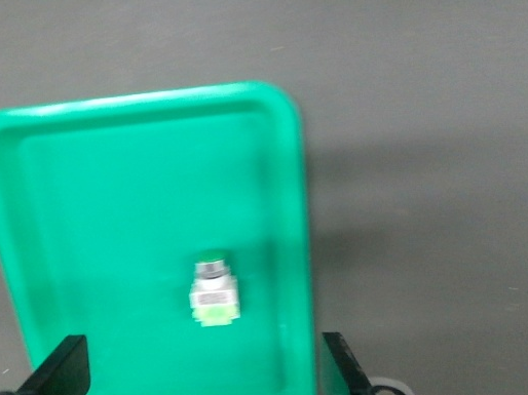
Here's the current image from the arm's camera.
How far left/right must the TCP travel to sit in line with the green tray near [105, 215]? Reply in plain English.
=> 10.3 cm left to line up with the green tray.
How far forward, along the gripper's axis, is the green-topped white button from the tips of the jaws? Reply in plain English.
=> 17.8 cm forward.
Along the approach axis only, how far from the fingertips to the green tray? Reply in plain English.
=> About 19.7 cm along the axis.
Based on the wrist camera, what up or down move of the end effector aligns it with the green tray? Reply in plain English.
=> Approximately 3.9 cm up.
